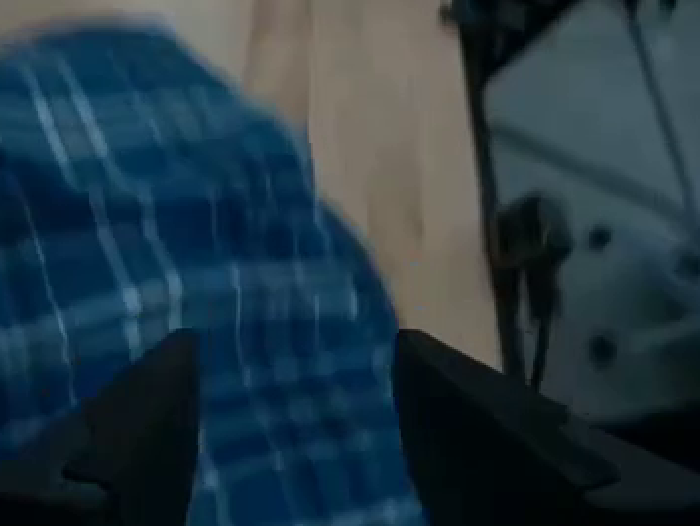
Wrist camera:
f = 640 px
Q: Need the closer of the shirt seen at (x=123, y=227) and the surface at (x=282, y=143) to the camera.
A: the shirt seen at (x=123, y=227)
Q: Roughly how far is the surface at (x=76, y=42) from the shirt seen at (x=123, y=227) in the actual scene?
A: 3.9 in
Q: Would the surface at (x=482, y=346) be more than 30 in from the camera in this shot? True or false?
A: false
